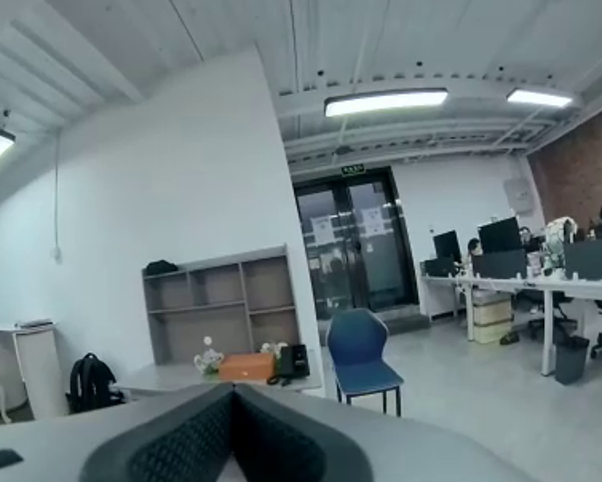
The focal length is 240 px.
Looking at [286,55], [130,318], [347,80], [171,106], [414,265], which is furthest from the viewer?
[414,265]

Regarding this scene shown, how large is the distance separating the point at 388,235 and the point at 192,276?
142.13 inches

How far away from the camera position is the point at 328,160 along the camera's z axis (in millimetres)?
3868

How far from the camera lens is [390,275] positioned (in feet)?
13.358

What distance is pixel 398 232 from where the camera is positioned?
4172mm

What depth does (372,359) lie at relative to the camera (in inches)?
66.31

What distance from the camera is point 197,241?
53.24 inches

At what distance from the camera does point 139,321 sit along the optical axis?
126.9cm

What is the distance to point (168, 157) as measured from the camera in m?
1.421

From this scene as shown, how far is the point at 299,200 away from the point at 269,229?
9.474ft

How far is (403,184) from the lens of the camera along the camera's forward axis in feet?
13.575

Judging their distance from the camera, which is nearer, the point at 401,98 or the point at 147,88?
the point at 147,88

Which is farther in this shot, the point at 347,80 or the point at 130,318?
the point at 347,80

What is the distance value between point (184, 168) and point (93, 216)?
0.840 meters

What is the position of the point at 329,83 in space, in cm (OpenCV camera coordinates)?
(35.4, -157.5, 226.9)

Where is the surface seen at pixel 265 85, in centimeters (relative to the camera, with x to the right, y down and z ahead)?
(-19.1, -107.8, 150.9)

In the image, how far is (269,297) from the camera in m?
1.334

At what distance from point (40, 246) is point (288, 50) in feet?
9.084

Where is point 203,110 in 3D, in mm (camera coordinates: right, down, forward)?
(-630, -928, 1472)

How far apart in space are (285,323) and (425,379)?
1791mm

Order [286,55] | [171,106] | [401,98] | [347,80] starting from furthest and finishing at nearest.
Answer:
[347,80], [401,98], [286,55], [171,106]

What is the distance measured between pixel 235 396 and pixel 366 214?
14.111 feet

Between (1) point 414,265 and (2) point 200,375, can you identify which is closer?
(2) point 200,375
